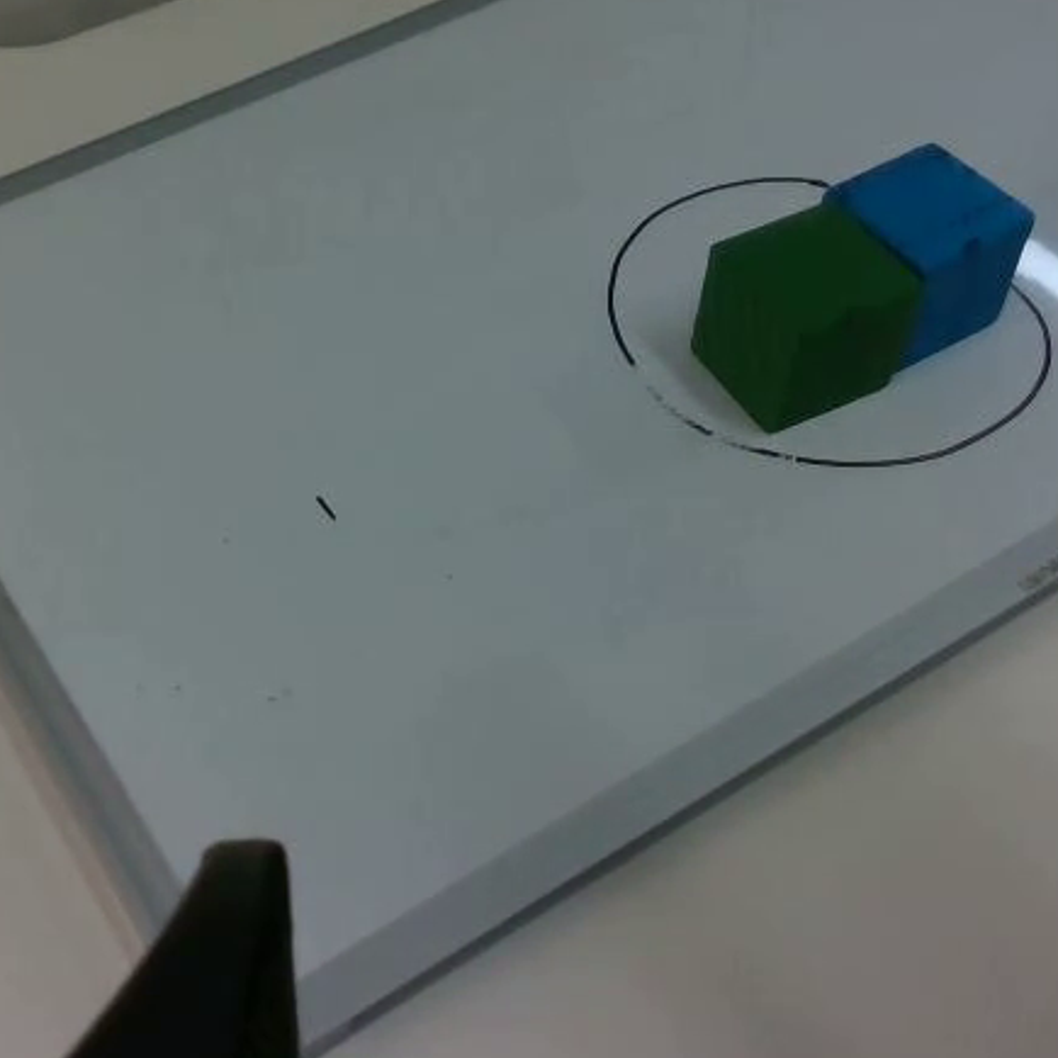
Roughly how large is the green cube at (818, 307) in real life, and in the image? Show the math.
Physical size ≈ 7.4 cm
Edge pixels: (699, 356), (911, 271)
Apparent size = √((911 − 699)² + (356 − 271)²) = 228 px
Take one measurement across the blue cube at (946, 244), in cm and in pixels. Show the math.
Physical size ≈ 6.7 cm
Edge pixels: (904, 156), (986, 327)
Apparent size = √((986 − 904)² + (327 − 156)²) = 190 px
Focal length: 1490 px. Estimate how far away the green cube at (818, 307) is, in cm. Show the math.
Distance = focal length × physical size ÷ apparent size = 1490 × 7.4 ÷ 228 = 48.4 cm
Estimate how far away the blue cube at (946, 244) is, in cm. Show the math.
Distance = focal length × physical size ÷ apparent size = 1490 × 6.7 ÷ 190 = 52.5 cm
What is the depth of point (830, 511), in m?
0.491
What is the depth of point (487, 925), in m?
0.406
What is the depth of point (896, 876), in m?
0.409
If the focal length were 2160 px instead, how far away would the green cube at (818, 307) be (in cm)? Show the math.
Distance = focal length × physical size ÷ apparent size = 2160 × 7.4 ÷ 228 = 70.1 cm
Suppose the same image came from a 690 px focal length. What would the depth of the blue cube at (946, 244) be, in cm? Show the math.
Distance = focal length × physical size ÷ apparent size = 690 × 6.7 ÷ 190 = 24.3 cm
